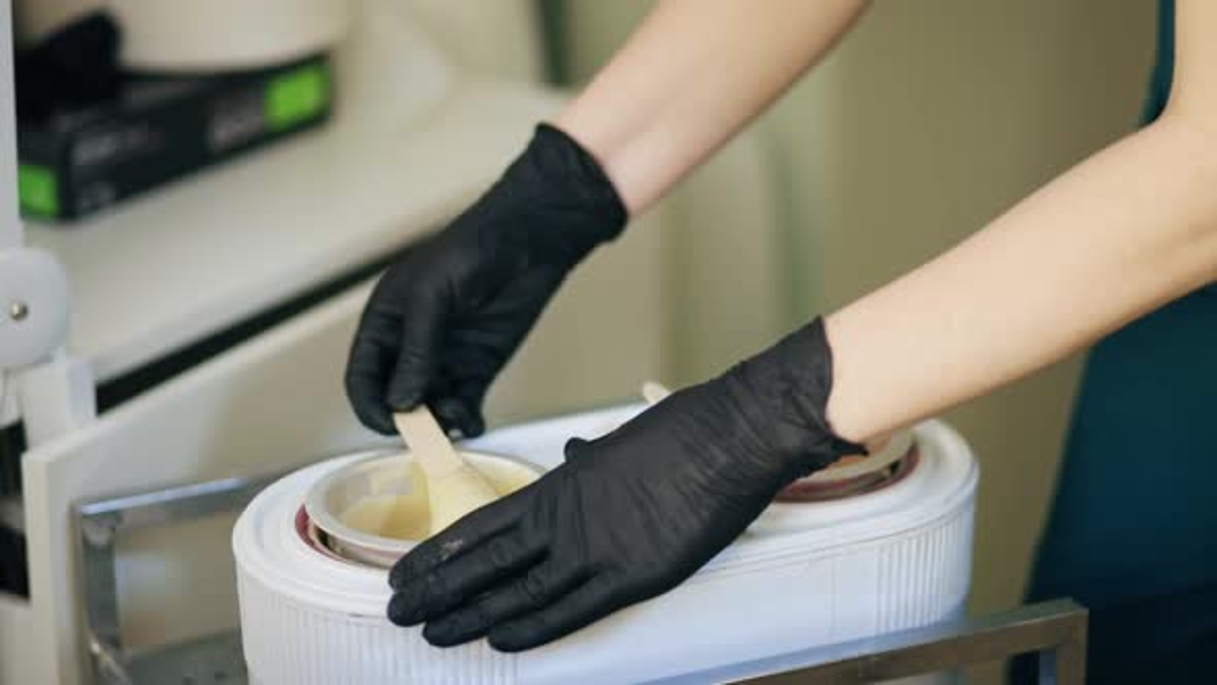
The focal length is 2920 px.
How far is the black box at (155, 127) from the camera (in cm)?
164.5
